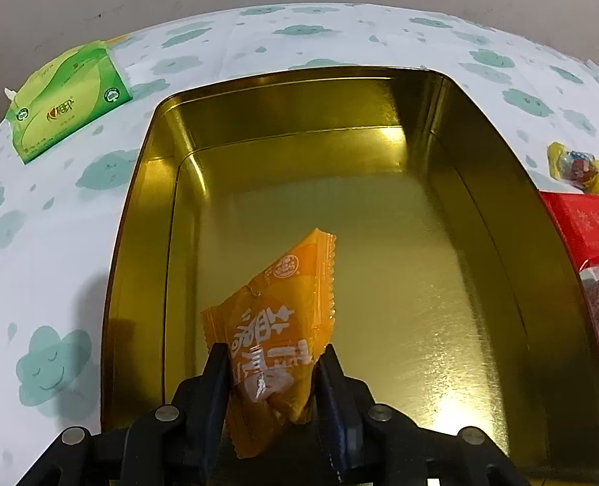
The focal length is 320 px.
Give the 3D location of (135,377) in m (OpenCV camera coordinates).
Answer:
(-0.059, 0.048, 0.097)

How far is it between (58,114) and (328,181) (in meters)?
0.26

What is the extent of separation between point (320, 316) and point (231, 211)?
0.09m

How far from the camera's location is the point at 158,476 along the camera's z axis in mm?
49

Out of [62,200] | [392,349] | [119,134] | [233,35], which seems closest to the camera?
[392,349]

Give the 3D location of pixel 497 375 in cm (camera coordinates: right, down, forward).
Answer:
(9.4, 5.9, 11.8)

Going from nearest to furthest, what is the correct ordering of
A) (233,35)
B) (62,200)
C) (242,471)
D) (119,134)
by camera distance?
1. (242,471)
2. (62,200)
3. (119,134)
4. (233,35)

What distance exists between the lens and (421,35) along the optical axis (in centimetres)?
31.6

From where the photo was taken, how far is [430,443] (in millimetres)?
63

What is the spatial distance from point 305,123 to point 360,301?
4.63 inches

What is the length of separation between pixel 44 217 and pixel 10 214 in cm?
6.0

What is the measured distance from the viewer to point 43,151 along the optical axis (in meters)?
0.23

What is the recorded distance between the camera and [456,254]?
15.3 cm

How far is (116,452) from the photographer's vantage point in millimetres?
55

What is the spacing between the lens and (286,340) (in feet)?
0.31

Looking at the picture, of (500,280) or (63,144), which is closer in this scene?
(500,280)

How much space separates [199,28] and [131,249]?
15.93 inches

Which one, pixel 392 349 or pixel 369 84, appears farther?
pixel 369 84

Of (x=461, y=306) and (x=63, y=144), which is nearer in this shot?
(x=461, y=306)

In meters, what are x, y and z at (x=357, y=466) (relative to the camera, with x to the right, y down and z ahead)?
(0.015, 0.051, 0.059)

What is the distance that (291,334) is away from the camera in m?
0.09

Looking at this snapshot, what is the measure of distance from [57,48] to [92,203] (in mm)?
1107

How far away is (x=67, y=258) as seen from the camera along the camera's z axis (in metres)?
0.16
